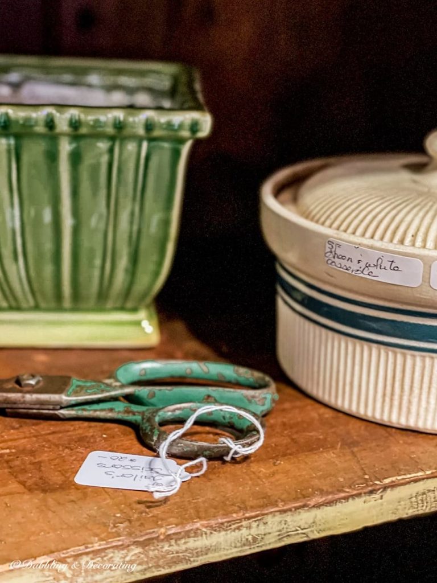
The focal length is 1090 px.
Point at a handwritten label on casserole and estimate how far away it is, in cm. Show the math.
Position in the image: (373, 263)
Opposite edges: (324, 251), (421, 276)
Size in the image = √((421 - 324)² + (276 - 251)²) = 100 px
Physical size ≈ 4.2 cm
Distance from the camera = focal length × physical size / size in the image = 1090 × 4.2 / 100 = 45.8 cm
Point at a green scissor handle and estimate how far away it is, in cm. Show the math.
Position in the image: (154, 423)
Opposite edges: (7, 409), (258, 437)
Size in the image = √((258 - 7)² + (437 - 409)²) = 253 px
Physical size ≈ 10.9 cm
Distance from the camera = focal length × physical size / size in the image = 1090 × 10.9 / 253 = 47.0 cm
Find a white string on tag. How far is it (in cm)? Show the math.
Position in the image: (226, 440)
Opposite edges: (153, 488), (255, 417)
Size in the image = √((255 - 153)² + (488 - 417)²) = 124 px
Physical size ≈ 5.1 cm
Distance from the camera = focal length × physical size / size in the image = 1090 × 5.1 / 124 = 44.8 cm
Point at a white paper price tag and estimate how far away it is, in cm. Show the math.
Position in the image: (126, 471)
Opposite edges: (79, 468), (190, 476)
Size in the image = √((190 - 79)² + (476 - 468)²) = 111 px
Physical size ≈ 4.6 cm
Distance from the camera = focal length × physical size / size in the image = 1090 × 4.6 / 111 = 45.2 cm
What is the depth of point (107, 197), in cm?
52.9
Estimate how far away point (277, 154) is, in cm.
66.1
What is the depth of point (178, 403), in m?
0.482
